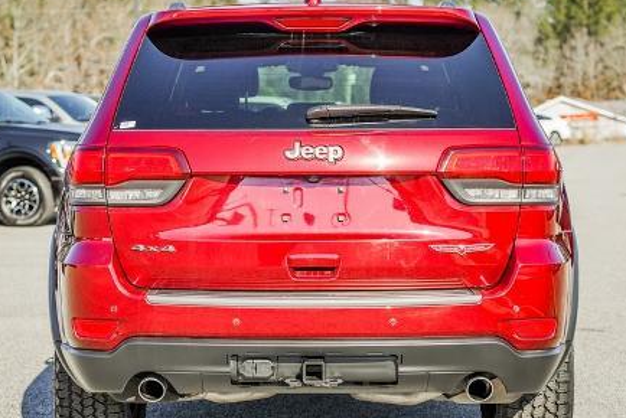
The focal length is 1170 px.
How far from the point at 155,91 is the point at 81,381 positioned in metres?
1.06

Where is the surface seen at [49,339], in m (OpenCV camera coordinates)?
(-1.67, 0.83, 7.40)

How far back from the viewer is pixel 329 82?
4196mm

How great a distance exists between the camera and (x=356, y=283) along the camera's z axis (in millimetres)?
3894

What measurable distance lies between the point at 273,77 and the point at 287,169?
1.57 feet

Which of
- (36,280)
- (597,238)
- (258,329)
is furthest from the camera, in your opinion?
(597,238)

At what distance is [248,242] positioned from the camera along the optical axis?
388cm

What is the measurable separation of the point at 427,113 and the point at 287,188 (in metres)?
0.55

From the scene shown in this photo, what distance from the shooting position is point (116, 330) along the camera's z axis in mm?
3986

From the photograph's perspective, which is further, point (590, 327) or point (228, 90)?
point (590, 327)

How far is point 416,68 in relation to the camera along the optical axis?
4.19 meters

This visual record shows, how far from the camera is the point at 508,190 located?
3.93m

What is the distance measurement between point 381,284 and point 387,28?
3.19 ft

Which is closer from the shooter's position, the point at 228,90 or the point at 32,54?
the point at 228,90

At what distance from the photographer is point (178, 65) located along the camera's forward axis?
167 inches

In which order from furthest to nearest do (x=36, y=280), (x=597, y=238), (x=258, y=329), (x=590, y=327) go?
(x=597, y=238)
(x=36, y=280)
(x=590, y=327)
(x=258, y=329)

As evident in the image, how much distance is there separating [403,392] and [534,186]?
33.0 inches

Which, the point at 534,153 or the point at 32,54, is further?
the point at 32,54

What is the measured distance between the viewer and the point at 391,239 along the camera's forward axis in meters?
3.87

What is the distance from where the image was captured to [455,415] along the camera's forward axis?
5420mm

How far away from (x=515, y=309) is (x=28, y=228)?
40.9 ft

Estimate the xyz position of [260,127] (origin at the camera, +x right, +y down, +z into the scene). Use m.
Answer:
(-0.18, -0.28, 3.95)

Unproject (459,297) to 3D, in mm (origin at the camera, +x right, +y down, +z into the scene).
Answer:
(487, 295, 3886)
